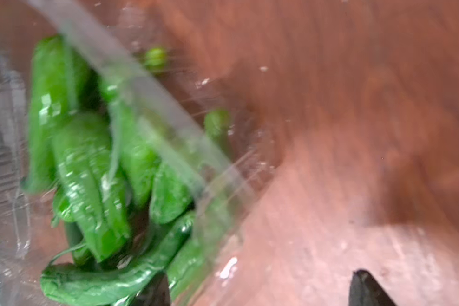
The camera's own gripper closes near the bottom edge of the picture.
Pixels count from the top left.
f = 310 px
**Question:** Exercise: find the lateral displacement from the fingertips to the pepper seen at (61, 70).
(1) right 8.8cm
(2) left 8.8cm
**Answer:** (2)

**Question:** What's the tool-frame vertical offset between the gripper's line and the pepper seen at (61, 70)?
(1) up 4.6cm
(2) down 4.6cm
**Answer:** (1)

**Question:** how much further does the gripper need to advance to be level with the pepper seen at (61, 70)
(1) 6.1cm
(2) 2.8cm
**Answer:** (1)

